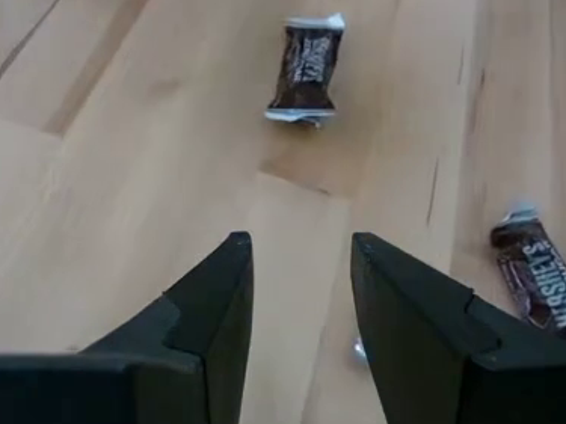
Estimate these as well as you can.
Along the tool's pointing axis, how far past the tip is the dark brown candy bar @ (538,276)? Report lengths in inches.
approx. 2.8 inches

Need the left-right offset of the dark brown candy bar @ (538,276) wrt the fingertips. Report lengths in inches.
right: 4.0 inches

